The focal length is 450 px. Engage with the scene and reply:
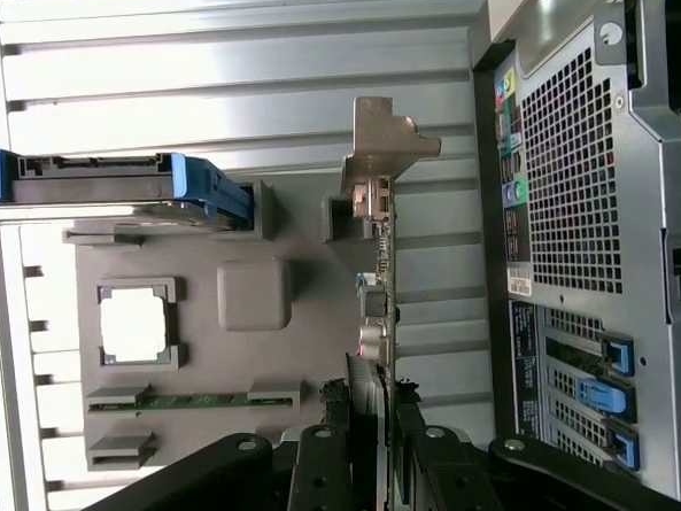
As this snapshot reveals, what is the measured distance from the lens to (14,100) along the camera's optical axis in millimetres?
333

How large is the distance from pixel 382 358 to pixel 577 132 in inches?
6.17

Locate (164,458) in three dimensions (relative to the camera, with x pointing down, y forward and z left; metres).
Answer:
(0.148, 0.323, 0.128)

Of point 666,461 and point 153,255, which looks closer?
point 666,461

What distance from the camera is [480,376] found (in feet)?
1.087

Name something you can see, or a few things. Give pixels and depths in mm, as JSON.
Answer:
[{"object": "silver bracket", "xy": [386, 142], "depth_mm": 126}, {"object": "grey fixture", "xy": [300, 366], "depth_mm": 325}, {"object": "gpu", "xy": [384, 299], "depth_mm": 151}]

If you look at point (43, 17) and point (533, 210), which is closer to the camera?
point (533, 210)

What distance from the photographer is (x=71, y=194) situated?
0.573 ft

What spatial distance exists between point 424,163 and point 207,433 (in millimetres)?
252

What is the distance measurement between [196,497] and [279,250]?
0.809 ft

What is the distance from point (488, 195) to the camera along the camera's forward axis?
31.6 cm

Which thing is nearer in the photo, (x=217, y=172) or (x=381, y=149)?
(x=381, y=149)

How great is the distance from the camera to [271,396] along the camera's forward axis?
30.0cm

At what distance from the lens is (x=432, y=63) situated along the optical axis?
331 millimetres

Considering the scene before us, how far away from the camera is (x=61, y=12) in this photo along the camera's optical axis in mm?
334

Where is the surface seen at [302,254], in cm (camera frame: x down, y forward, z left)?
(-0.1, 32.6, 2.7)

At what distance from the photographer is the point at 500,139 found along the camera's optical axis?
1.010ft

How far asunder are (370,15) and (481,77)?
3.66 inches
